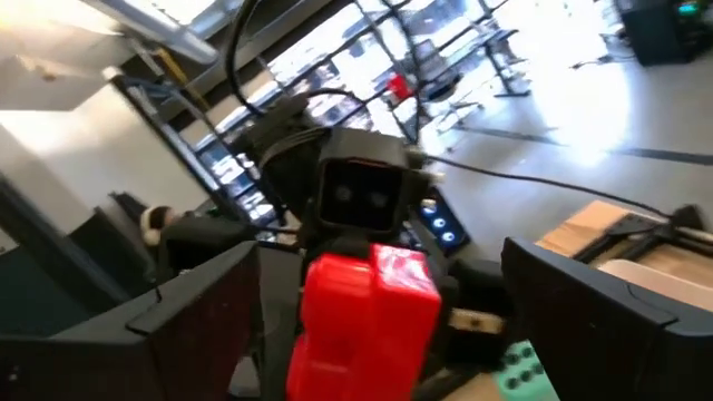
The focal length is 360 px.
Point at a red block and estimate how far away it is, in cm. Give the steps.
Pixel: (372, 300)
Edges: (302, 316), (429, 340)
Size in pixels = √((429 - 302)² + (340 - 316)²) = 129 px
Physical size ≈ 3.7 cm
Depth = focal length × physical size / size in pixels = 360 × 3.7 / 129 = 10.3 cm
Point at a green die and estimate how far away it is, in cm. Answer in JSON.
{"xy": [524, 382], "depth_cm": 44.6}
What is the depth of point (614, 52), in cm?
354.8
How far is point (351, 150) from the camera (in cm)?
18.1
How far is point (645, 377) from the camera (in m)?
0.061
